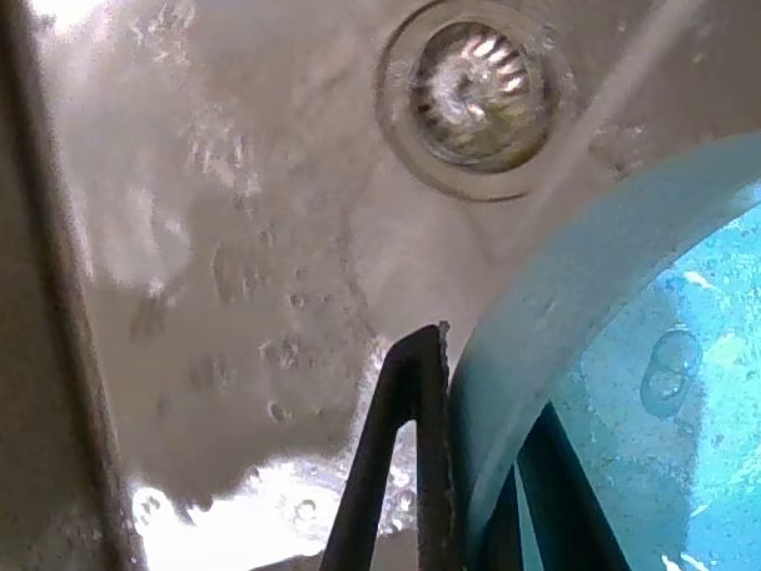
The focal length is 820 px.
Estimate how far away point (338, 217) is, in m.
0.430
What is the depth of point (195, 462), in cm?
40.6
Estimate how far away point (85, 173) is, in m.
0.409
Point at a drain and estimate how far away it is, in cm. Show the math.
Pixel: (476, 84)
Opposite edges: (385, 56), (550, 131)
Apparent span = √((550 - 385)² + (131 - 56)²) = 181 px
Actual span ≈ 10.0 cm
Distance = focal length × actual span / apparent span = 820 × 10.0 / 181 = 45.3 cm
